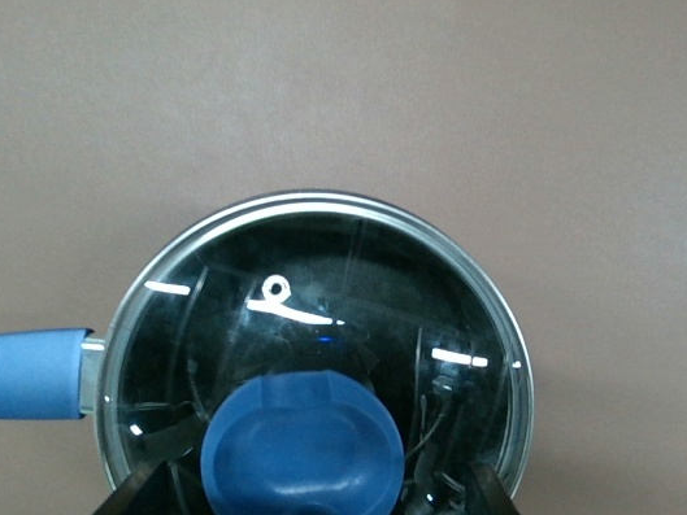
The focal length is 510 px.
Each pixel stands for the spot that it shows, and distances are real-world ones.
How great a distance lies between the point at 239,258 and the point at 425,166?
13.5cm

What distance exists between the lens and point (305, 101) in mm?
269

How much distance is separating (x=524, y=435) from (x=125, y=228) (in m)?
0.22

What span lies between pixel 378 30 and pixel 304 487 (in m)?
0.23

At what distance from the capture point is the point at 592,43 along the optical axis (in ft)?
0.88

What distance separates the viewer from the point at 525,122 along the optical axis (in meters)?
0.27

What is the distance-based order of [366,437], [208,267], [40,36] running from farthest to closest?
[40,36] → [208,267] → [366,437]

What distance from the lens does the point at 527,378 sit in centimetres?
17.8

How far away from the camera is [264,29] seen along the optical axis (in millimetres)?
267

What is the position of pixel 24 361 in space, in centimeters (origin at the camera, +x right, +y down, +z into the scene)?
(-11.9, 3.9, 18.6)

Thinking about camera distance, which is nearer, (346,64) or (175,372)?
(175,372)

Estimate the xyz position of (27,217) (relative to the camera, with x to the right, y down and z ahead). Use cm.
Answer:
(-17.0, -2.1, 27.2)

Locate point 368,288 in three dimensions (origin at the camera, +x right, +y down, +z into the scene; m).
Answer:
(0.009, 0.011, 0.176)

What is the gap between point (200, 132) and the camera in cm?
27.0

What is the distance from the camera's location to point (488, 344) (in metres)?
0.18

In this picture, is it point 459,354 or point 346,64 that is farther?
point 346,64

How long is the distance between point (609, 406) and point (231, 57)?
283mm

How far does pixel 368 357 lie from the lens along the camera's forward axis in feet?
0.57

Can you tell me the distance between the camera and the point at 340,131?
0.27 m

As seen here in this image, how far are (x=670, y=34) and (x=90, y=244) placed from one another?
0.33 meters

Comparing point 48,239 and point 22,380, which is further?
point 48,239

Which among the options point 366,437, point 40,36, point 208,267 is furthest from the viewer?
point 40,36
